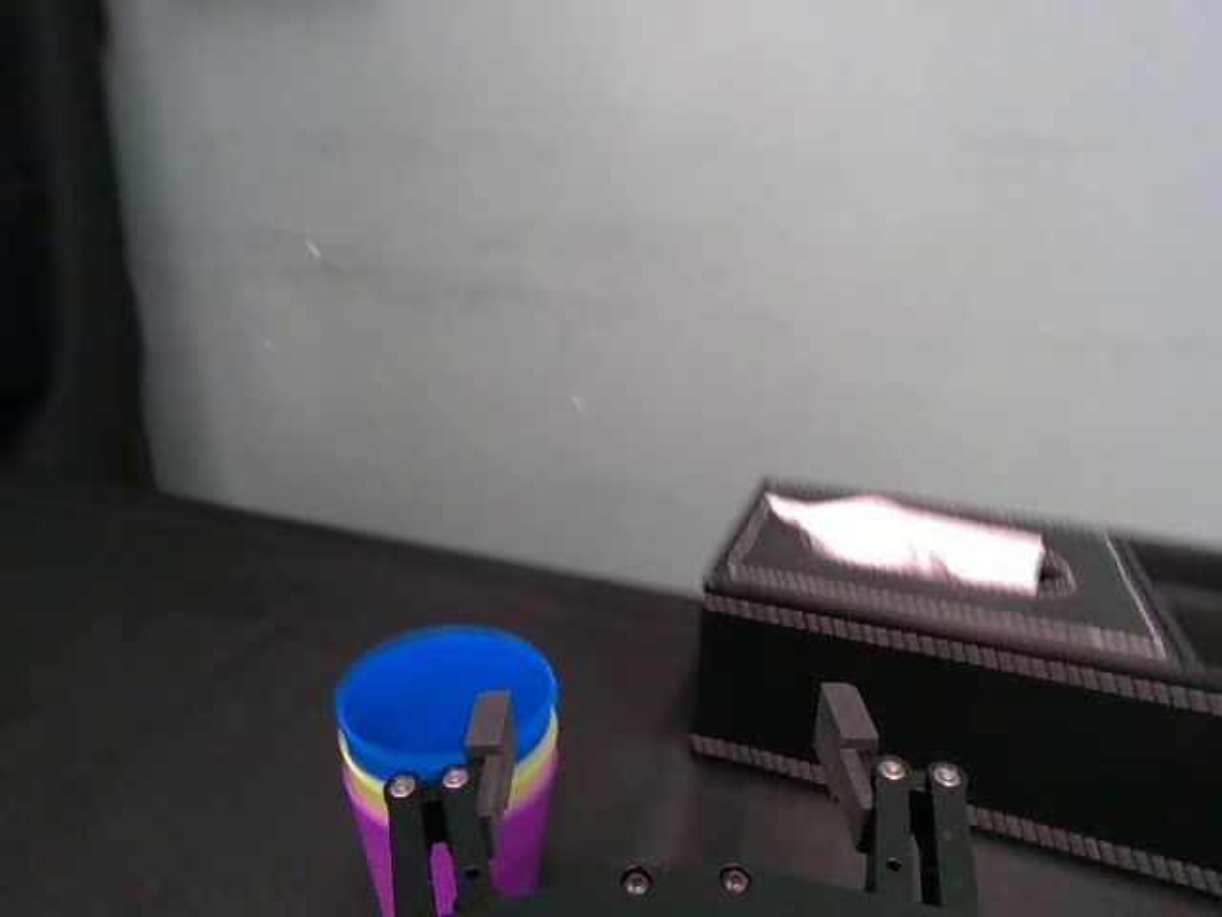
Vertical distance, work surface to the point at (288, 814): 0mm.
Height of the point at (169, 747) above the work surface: 0mm.
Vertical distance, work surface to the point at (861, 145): 277mm.
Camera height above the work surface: 248mm.
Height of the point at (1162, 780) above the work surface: 50mm.
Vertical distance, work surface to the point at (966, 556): 101mm.
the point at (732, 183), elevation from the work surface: 246mm.
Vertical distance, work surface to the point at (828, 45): 350mm.
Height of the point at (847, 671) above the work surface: 66mm.
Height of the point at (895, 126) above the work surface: 291mm.
